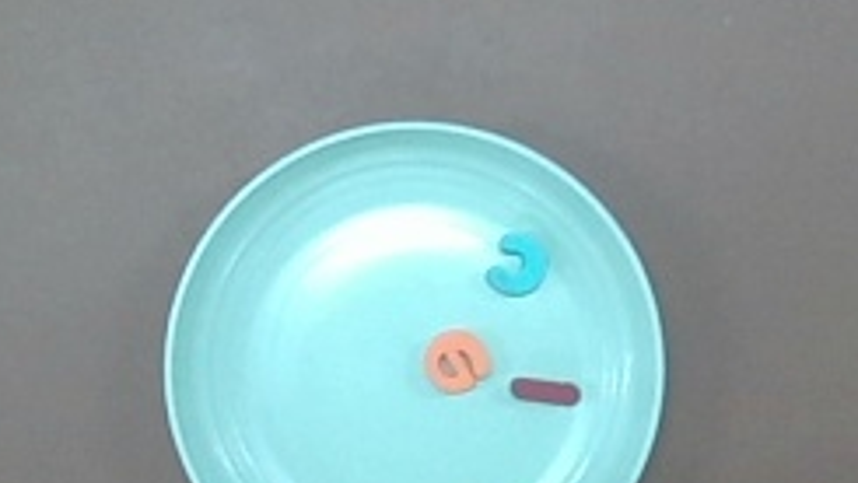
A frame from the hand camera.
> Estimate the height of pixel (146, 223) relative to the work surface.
Around 0 cm
